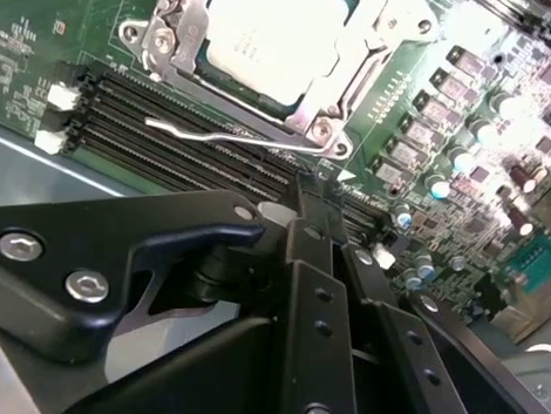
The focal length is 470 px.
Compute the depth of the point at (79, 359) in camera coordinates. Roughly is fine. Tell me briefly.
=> Close to 69 mm.
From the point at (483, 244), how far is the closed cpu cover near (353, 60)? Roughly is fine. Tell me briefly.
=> Looks like 109 mm.
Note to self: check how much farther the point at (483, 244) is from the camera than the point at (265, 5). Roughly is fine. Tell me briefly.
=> About 54 mm further away.
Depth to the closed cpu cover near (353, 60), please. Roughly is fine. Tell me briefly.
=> 175 mm or so.
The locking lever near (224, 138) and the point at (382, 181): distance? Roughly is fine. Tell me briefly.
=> About 71 mm apart.
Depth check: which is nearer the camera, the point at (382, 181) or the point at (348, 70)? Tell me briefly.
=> That's the point at (348, 70).
